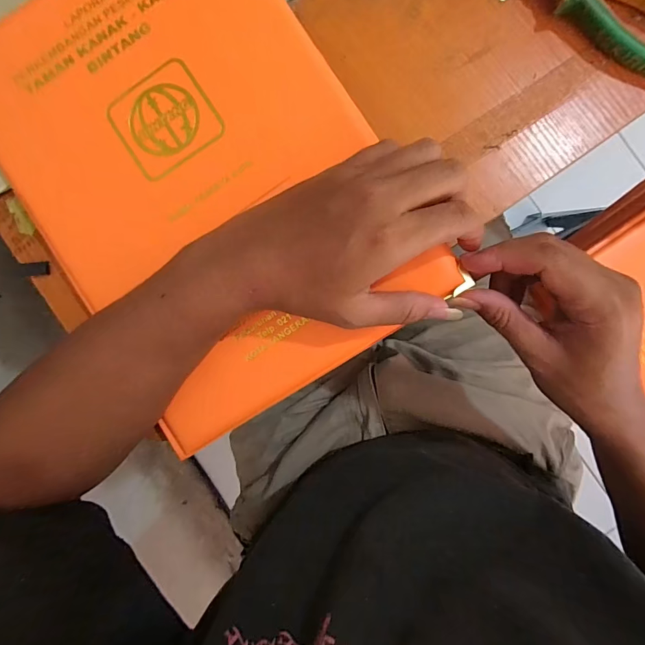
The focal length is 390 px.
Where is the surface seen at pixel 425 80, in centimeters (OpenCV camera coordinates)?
(7.7, -18.0, 27.8)

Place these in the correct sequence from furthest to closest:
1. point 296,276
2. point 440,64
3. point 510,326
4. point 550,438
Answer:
point 550,438
point 440,64
point 510,326
point 296,276

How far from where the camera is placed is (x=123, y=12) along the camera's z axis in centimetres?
26.7

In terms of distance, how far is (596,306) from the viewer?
0.218 meters

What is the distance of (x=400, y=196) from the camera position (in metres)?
0.209

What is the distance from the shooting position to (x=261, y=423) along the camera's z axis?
0.461 meters

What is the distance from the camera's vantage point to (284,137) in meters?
0.262

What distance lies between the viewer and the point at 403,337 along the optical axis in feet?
1.608

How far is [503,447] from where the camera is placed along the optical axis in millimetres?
413

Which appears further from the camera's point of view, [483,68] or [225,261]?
[483,68]

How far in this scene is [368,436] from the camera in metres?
0.420

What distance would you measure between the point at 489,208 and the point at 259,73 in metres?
0.191

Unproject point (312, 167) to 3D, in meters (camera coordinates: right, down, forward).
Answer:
(-0.006, -0.107, 0.263)

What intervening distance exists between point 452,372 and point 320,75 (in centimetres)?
32.8

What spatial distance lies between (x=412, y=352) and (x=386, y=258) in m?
0.279

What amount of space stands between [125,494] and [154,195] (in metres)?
0.775

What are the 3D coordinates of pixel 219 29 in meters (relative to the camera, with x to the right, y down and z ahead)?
(-0.071, -0.202, 0.258)

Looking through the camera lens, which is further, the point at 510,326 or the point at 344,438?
the point at 344,438

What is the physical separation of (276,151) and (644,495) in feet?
1.187

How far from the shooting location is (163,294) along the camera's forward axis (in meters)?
0.229

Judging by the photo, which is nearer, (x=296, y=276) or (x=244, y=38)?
(x=296, y=276)

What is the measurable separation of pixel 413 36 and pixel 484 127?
8.6cm

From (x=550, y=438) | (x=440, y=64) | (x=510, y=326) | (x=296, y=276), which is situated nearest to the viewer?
(x=296, y=276)
